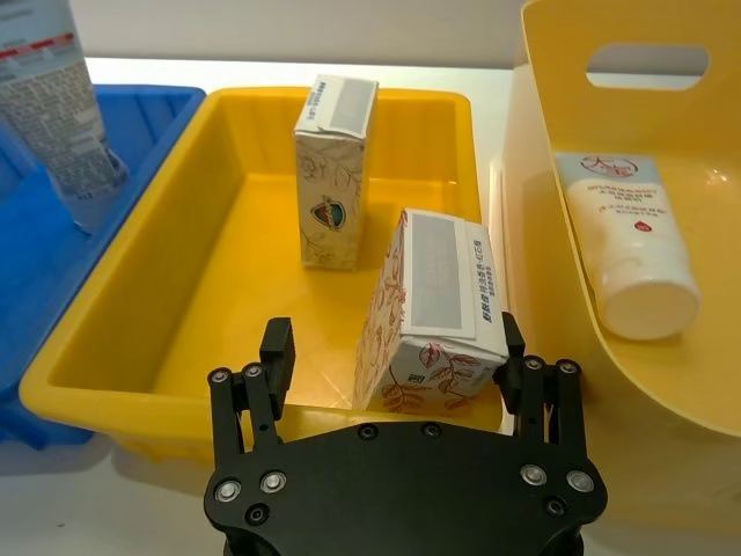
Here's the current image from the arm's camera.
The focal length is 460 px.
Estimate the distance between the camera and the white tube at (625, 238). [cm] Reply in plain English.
Approximately 24.4 cm.

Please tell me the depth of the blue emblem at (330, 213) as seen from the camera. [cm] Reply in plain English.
The blue emblem at (330, 213) sits about 24.1 cm away.

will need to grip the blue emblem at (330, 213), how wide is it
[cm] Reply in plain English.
1.7 cm or so.

